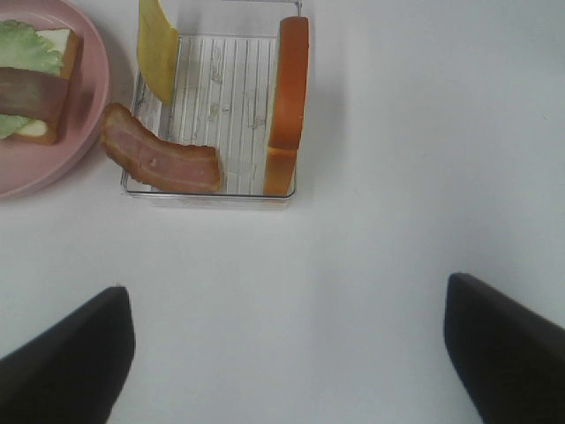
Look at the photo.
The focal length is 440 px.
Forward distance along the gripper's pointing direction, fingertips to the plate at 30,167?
roughly 27.2 cm
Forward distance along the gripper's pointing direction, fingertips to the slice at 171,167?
roughly 24.6 cm
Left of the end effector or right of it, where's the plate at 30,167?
left
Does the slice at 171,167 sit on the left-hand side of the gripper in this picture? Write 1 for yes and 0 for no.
1
